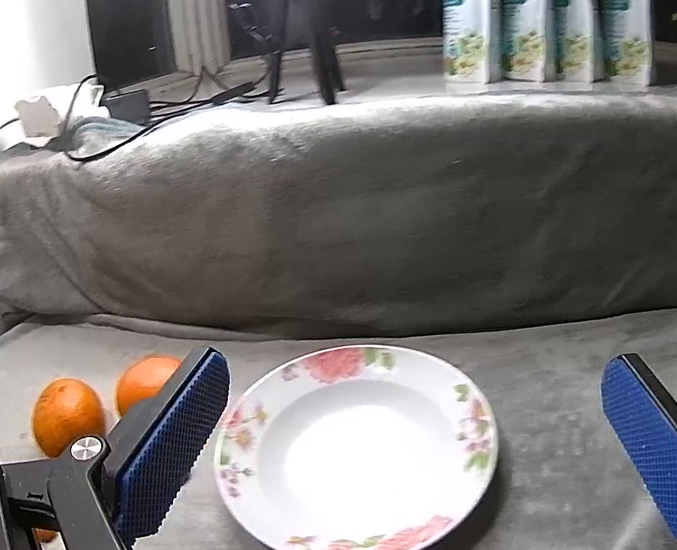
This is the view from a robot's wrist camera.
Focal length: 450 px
The spot at x=175, y=265 or the white flowered plate at x=356, y=443: which one is farther away from the camera?
the spot at x=175, y=265
The spot at x=164, y=31 is further than the spot at x=505, y=229 by how much (metres)?
0.621 m
Does the spot at x=253, y=532 or the spot at x=249, y=383 sit farther from the camera?
the spot at x=249, y=383
